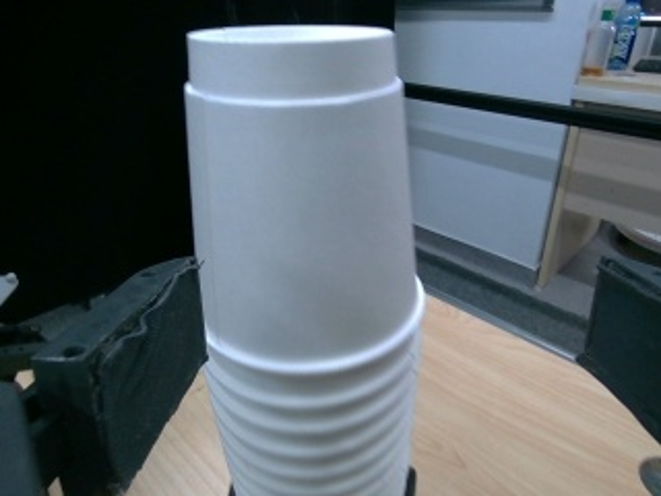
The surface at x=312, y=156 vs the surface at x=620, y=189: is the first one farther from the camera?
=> no
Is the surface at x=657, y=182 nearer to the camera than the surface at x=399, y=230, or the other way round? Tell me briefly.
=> The surface at x=399, y=230 is closer to the camera.
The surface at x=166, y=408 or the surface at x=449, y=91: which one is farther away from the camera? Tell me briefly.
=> The surface at x=449, y=91, I'd say.
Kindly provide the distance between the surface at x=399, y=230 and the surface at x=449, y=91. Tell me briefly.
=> Around 126.8 cm, point to point.
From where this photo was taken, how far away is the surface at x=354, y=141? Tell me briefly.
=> The depth is 13.4 cm.
